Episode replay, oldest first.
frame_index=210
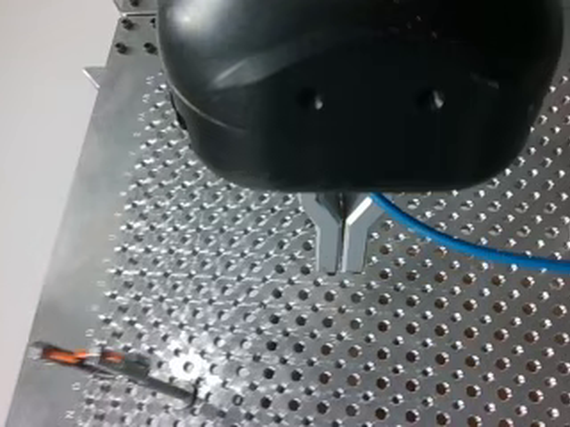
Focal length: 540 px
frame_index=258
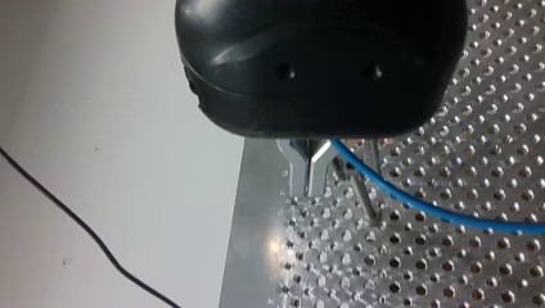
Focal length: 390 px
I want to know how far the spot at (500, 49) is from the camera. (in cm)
36.1
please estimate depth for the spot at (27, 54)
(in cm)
172.0
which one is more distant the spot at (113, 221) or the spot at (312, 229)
spot at (113, 221)
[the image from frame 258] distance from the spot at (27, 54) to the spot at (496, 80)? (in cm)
192.1
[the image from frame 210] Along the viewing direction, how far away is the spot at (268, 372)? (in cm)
38.8
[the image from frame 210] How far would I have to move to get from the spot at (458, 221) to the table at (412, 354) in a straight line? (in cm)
10.8
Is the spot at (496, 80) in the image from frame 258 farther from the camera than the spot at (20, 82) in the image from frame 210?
No
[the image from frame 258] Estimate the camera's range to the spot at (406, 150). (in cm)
35.2
